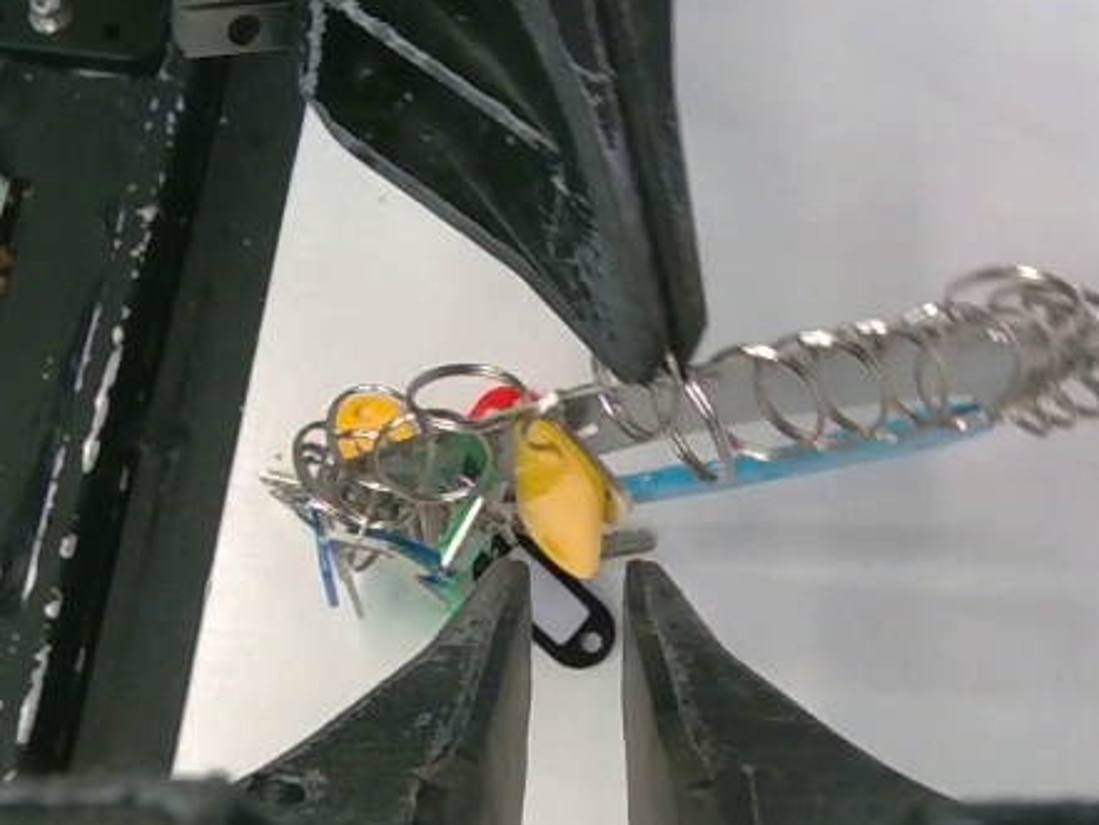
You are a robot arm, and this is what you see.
> How wide do my fingers need to spread to hold the yellow-tagged key at pixel (559, 487)? (in millimeters) Leave out the unit.
15
> how long is the yellow-tagged key at pixel (559, 487)
(in millimeters) Leave out the unit.
23
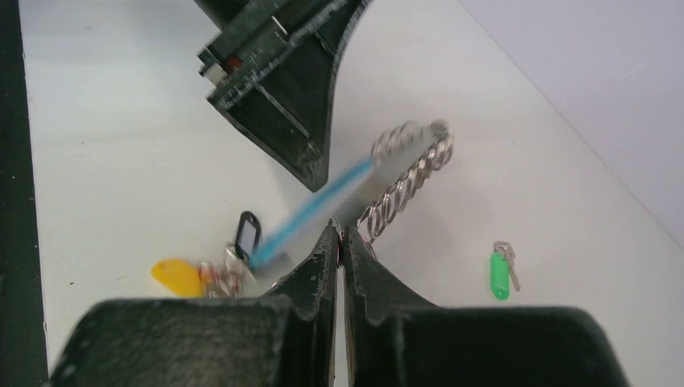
> how long is the yellowish-tagged key
(in millimeters) Leave out the unit.
38
